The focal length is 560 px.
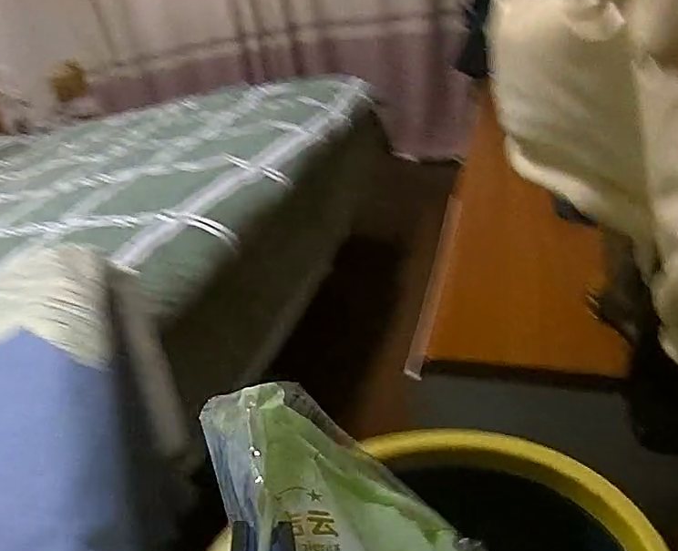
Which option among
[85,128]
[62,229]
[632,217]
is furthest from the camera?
[85,128]

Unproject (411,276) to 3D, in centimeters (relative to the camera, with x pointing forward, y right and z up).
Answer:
(200.4, 25.8, 0.2)

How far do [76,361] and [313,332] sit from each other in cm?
145.6

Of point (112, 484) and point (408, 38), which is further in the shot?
point (408, 38)

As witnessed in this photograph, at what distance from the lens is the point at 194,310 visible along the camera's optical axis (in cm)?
91.4

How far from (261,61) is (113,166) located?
1605mm

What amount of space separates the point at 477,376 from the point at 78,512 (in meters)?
0.414

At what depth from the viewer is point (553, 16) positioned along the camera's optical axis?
0.229 m

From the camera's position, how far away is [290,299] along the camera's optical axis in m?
1.311

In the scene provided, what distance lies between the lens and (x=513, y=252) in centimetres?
73.5

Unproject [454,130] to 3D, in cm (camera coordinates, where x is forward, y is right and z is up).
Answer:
(272.8, 58.5, 74.1)

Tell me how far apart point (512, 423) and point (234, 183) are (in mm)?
806

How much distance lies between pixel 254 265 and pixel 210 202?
162 millimetres

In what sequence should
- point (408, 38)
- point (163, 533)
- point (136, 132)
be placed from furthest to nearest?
point (408, 38), point (136, 132), point (163, 533)

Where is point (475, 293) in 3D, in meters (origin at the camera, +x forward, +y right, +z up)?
(0.656, 0.162, -0.017)

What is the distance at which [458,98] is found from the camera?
2.653 meters

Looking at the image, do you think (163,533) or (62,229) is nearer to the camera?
(163,533)

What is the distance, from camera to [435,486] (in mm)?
292

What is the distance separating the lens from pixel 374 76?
2721 millimetres

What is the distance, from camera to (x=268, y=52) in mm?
2810

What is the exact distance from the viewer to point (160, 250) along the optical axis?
886 mm

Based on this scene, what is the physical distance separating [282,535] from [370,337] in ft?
5.311

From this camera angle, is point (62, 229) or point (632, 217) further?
point (62, 229)
